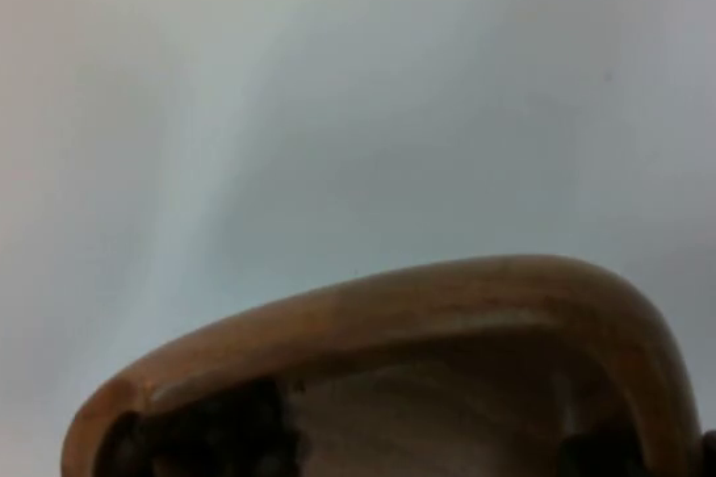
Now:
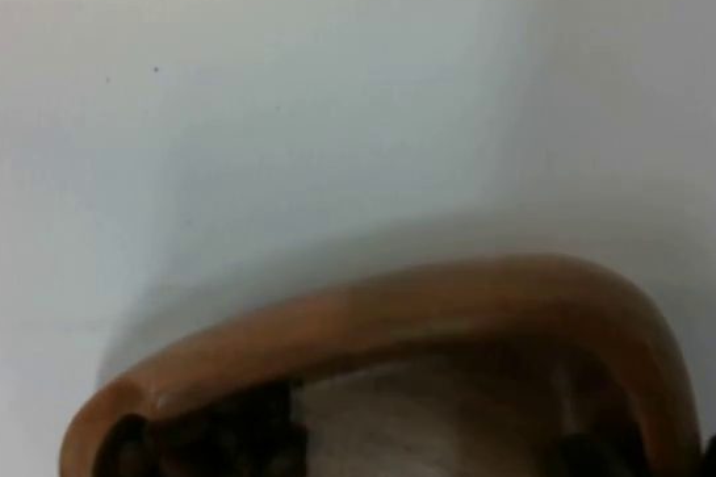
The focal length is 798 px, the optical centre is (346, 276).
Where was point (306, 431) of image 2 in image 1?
moved
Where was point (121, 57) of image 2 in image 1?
[350, 255]
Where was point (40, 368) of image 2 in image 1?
hidden
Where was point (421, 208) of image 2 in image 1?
hidden
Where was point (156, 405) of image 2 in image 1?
moved
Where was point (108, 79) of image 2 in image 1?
[340, 266]
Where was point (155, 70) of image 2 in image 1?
[367, 264]
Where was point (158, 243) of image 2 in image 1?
hidden
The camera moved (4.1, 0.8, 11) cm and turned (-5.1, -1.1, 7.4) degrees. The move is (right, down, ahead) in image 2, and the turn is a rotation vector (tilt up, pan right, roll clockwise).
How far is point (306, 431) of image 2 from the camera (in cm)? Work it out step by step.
Match in image 1: it moved, so can't triangulate
Depth by eye: about 13.6 cm
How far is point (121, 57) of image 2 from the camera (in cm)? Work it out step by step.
Match in image 1: (350, 255)
Lens distortion: small
With the camera's turn undone = (350, 255) rotated by (5.1, 1.1, -7.4) degrees = (358, 182)
Shift in x = 358 - 121 = 237 px
Pixels from centre = 358 - 346 = 12 px
Depth = (focal length * move right - pixels from centre * move ahead) / shift = (798 * 4.1 - 12 * 11) / 237 = (3271.8 - 132) / 237 = 3139.8 / 237 = 13.2 cm
